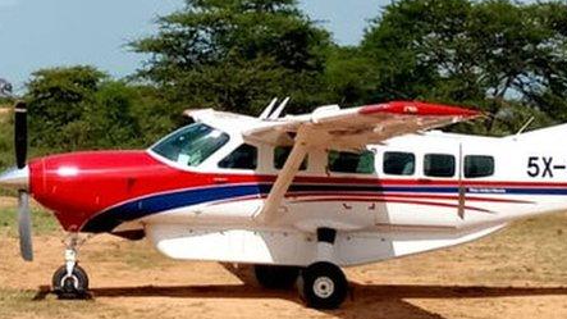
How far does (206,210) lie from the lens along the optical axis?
19.5 meters

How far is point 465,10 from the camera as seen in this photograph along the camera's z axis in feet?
164

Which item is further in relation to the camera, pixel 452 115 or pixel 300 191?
pixel 300 191

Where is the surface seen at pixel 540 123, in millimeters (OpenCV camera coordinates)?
(7909, -1106, 47172)

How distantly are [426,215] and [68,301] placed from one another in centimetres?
483

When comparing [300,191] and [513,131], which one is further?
[513,131]

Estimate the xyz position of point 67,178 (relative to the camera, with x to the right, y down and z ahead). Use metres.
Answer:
(-2.72, 0.24, 18.95)

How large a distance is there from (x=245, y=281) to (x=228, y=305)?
7.56ft

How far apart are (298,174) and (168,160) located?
5.57ft

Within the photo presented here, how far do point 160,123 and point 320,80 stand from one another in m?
6.09

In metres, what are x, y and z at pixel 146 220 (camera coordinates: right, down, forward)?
(-1.76, 0.79, 19.42)

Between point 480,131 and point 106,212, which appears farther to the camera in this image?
point 480,131

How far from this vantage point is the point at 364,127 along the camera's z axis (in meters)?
18.3

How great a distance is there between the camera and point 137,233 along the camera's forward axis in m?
19.9

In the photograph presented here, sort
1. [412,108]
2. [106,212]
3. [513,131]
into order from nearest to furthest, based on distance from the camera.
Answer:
[412,108], [106,212], [513,131]

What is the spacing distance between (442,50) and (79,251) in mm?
26257

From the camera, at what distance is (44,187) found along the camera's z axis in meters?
18.8

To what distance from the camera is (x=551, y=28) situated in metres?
49.1

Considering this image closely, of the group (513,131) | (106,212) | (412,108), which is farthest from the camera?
(513,131)

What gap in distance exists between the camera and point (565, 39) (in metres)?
49.3

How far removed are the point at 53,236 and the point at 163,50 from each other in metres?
23.6

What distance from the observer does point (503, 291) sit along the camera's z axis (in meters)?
21.8

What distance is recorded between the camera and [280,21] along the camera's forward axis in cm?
5242
